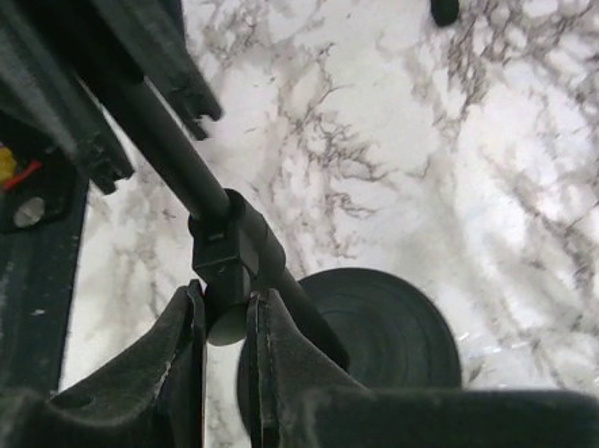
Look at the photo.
Checking: how far is the point at (48, 2) from my camera right now? [inches] Number only. Answer: 3.7
the depth at the point at (472, 328)? [inches] Number only. Answer: 10.4
What's the distance between the point at (472, 328) and the point at (405, 54)? [inches] Number only. Answer: 8.4
Depth reading at the point at (572, 232)? [inches] Number only. Answer: 10.8
